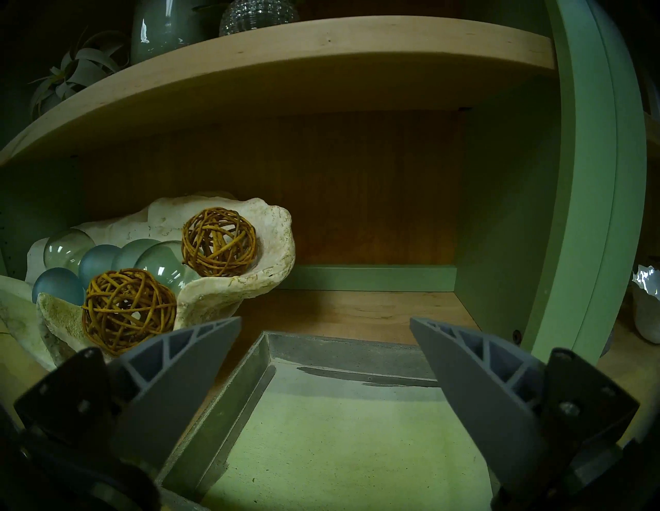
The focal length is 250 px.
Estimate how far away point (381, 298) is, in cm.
48.1
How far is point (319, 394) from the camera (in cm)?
27.6
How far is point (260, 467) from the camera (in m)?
0.197
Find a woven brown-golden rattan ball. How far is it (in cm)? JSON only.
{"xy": [218, 247], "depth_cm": 23.9}
